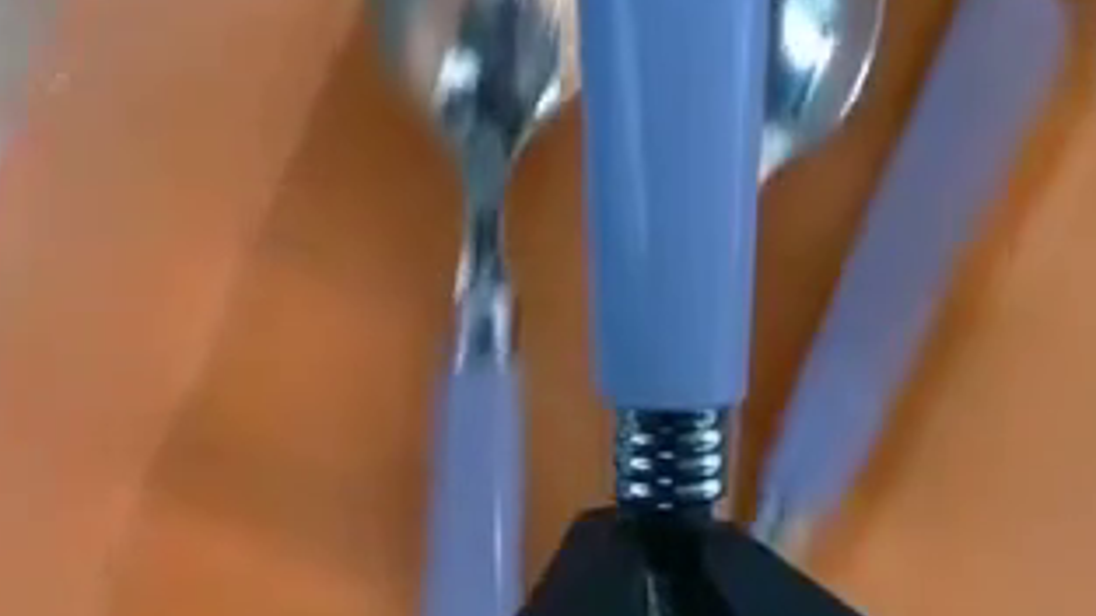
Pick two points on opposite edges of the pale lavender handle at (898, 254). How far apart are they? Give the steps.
True size: about 1.6 cm
Endpoints: (858, 237), (951, 278)
Apparent size = sqrt((951 - 858)^2 + (278 - 237)^2) = 102 px
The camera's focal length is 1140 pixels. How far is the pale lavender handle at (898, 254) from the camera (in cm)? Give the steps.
Distance from the camera = focal length * true size / apparent size = 1140 * 1.6 / 102 = 17.9 cm
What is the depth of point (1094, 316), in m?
0.18
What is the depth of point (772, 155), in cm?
16.9
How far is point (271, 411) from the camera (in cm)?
18.5
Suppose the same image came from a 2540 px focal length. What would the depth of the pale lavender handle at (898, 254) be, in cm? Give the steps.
Distance from the camera = focal length * true size / apparent size = 2540 * 1.6 / 102 = 39.8 cm
